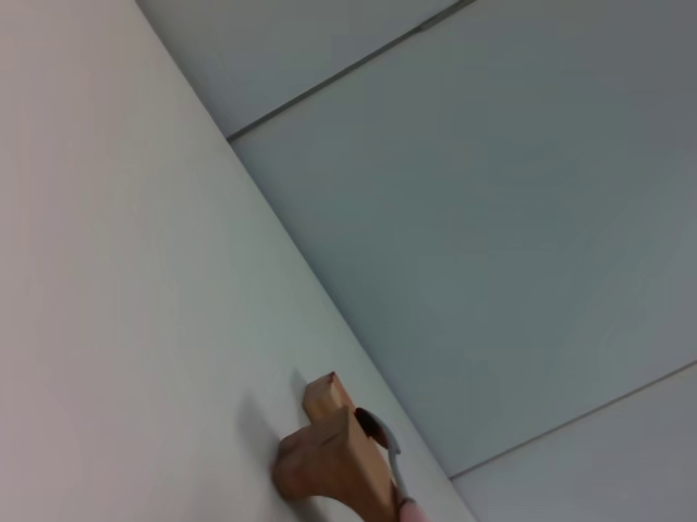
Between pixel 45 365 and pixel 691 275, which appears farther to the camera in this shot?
pixel 691 275

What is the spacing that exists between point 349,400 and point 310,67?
0.839 feet

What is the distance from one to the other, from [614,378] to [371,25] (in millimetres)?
394

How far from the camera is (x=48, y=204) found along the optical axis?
0.586 feet

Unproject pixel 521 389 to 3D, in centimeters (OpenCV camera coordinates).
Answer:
(16.7, 11.7, 61.8)

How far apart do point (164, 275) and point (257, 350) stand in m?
0.067

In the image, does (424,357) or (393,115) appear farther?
(424,357)

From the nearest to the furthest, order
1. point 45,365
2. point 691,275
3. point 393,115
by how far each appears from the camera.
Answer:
point 45,365
point 393,115
point 691,275

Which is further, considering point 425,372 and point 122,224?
point 425,372

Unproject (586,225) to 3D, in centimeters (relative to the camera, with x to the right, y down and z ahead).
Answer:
(20.2, -3.2, 55.0)

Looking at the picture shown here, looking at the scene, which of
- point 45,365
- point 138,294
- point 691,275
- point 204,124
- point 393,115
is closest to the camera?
point 45,365

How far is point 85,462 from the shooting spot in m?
0.137

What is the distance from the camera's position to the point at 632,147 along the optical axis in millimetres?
523

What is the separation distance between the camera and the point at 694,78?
19.77 inches

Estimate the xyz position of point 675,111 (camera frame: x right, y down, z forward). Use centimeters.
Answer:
(25.6, -11.7, 51.3)

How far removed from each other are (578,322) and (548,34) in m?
0.252

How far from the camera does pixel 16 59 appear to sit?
0.209 metres

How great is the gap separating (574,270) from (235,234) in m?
0.332

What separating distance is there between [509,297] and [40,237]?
46.3 cm

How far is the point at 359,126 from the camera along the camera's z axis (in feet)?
1.617

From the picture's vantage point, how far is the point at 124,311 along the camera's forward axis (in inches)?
7.38

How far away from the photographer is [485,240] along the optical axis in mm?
547

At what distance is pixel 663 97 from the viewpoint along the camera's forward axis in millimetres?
507
